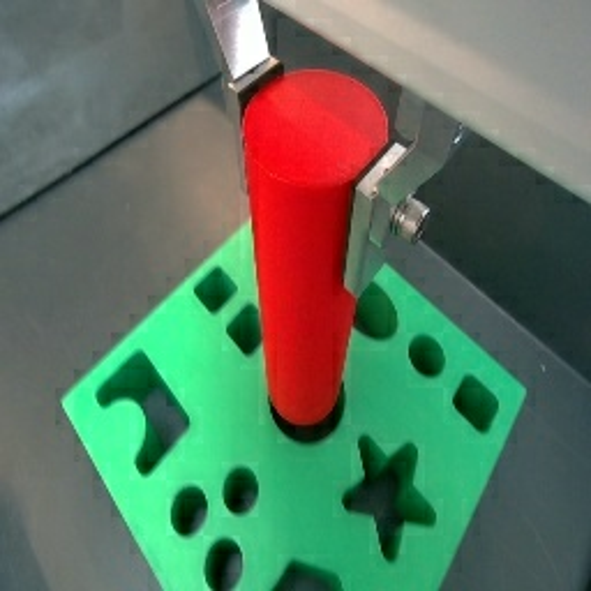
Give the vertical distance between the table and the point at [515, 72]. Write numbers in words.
ten inches

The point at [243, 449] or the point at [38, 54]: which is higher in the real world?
the point at [38, 54]

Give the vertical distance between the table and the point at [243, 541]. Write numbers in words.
two inches

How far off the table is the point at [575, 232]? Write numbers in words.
three inches

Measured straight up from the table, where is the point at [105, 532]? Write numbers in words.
zero inches

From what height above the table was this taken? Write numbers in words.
eleven inches

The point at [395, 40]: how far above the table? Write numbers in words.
ten inches

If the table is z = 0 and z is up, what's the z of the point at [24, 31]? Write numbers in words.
three inches

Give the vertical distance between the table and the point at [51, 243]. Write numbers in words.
zero inches

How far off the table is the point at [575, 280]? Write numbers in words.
two inches

